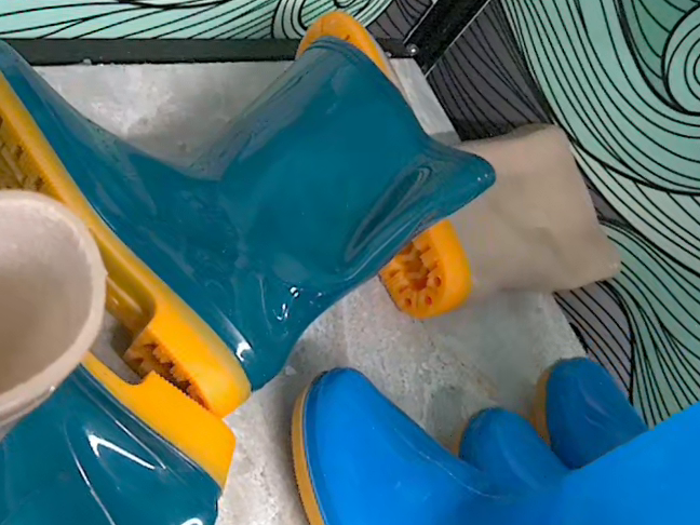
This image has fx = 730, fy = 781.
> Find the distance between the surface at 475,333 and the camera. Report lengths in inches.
24.5
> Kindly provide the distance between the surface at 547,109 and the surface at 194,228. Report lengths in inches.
18.4
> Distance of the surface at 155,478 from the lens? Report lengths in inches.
13.1
